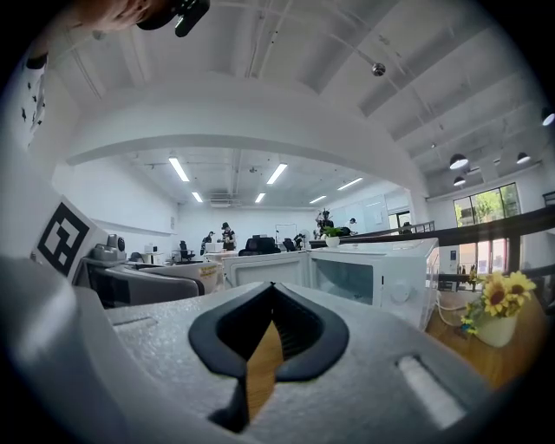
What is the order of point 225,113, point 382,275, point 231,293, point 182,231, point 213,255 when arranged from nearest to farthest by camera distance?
point 231,293 < point 382,275 < point 225,113 < point 213,255 < point 182,231

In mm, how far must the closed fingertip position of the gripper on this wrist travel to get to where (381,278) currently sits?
328

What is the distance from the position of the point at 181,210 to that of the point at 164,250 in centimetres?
181.5

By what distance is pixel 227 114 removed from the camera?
123.1 centimetres

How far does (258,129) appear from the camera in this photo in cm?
133.2

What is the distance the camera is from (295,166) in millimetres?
3909

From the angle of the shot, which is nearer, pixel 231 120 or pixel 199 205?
pixel 231 120

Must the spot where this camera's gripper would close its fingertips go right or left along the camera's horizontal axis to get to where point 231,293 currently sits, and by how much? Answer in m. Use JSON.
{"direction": "left", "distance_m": 0.024}

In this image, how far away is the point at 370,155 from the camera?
6.698 ft

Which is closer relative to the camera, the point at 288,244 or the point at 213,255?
the point at 213,255

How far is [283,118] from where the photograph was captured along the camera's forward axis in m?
1.469

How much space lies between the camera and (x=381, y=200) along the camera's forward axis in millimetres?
3832

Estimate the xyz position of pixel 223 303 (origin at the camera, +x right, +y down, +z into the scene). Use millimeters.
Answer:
(-32, 51, 69)

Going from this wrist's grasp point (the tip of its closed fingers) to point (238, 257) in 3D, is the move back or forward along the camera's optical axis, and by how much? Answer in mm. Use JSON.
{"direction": "forward", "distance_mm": 371}

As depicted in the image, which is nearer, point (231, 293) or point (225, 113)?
point (231, 293)

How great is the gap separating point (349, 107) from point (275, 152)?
230.8 centimetres

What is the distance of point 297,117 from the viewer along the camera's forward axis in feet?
5.091

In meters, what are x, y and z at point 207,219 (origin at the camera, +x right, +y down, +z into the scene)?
(-2.902, -0.009, 5.170)

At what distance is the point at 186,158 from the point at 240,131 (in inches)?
104.93

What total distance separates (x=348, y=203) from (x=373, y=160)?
118.84 inches

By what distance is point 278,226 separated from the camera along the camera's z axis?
522.4cm

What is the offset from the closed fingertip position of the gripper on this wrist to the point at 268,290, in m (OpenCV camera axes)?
(0.001, 0.002, -0.011)

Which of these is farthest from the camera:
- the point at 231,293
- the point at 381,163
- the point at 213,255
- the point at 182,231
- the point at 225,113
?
the point at 182,231

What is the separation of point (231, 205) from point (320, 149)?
4.438m

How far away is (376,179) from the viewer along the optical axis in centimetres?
372.6

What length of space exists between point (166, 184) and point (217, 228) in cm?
255.3

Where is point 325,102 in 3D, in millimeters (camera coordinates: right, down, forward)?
(908, -2173, 1867)
